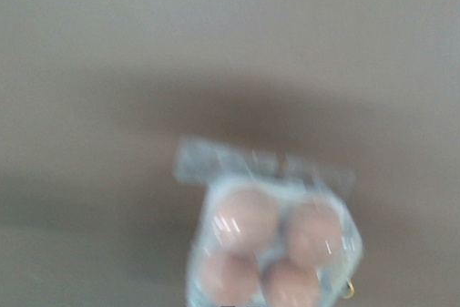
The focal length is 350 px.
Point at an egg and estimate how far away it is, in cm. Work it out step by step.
Pixel: (291, 289)
Opposite edges: (262, 279), (317, 301)
Span in the image = √((317 − 262)² + (301 − 279)²) = 59 px
Actual span ≈ 4.3 cm
Depth = focal length × actual span ÷ span in the image = 350 × 4.3 ÷ 59 = 25.5 cm
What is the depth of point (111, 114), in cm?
22.5
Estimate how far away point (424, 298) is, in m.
0.353
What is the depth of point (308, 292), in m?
0.246
